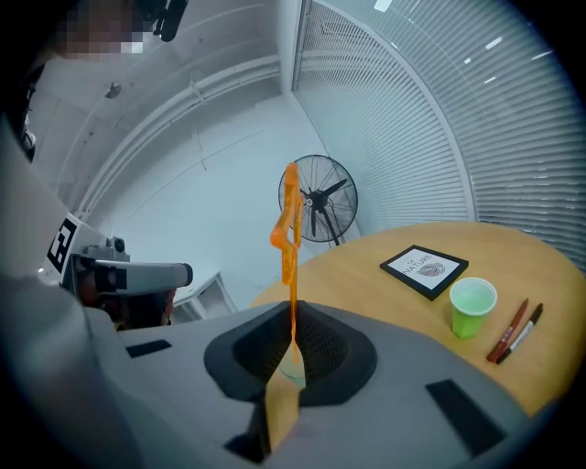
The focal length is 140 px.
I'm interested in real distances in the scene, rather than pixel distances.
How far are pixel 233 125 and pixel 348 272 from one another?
6.746ft

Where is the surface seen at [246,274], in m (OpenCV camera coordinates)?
(-0.585, 0.513, 1.632)

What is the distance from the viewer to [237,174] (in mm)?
1506

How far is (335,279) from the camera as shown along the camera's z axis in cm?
45.6

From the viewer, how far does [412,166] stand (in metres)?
0.538

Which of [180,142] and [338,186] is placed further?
[180,142]

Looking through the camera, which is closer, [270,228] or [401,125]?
[401,125]

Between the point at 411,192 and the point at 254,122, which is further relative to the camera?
the point at 254,122

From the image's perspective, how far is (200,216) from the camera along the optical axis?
1.525 m

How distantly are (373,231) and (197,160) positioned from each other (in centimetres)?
219.1

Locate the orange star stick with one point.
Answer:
[290, 276]

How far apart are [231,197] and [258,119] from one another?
1.063m

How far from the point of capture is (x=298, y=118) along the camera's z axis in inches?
51.75

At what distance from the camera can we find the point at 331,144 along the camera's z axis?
3.802ft

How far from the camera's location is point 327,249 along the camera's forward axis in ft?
5.395

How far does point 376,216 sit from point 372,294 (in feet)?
3.012

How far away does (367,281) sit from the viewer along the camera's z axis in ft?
1.207

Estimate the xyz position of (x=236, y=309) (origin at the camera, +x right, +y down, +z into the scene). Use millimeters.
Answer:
(-775, 1031, 1661)
